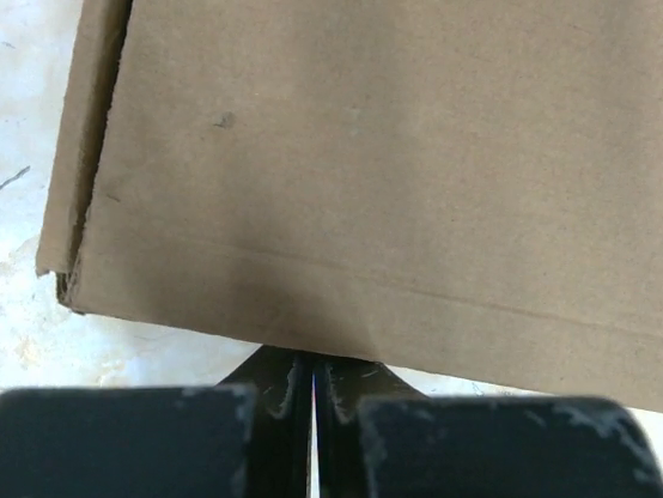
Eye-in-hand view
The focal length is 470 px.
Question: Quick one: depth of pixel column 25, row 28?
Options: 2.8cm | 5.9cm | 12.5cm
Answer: 12.5cm

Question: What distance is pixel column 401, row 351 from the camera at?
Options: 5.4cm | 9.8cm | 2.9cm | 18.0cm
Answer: 9.8cm

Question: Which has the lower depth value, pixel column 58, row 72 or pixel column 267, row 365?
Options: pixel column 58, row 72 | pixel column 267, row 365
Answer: pixel column 267, row 365

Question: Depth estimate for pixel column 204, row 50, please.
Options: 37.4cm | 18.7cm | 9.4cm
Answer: 9.4cm

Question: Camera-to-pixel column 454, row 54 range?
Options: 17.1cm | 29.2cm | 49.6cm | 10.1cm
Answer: 10.1cm

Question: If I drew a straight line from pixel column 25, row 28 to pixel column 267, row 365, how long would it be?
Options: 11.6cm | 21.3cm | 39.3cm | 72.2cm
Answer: 11.6cm

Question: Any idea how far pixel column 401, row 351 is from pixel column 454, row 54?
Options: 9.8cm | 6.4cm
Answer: 6.4cm

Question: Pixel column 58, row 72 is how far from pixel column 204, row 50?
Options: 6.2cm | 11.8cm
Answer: 6.2cm

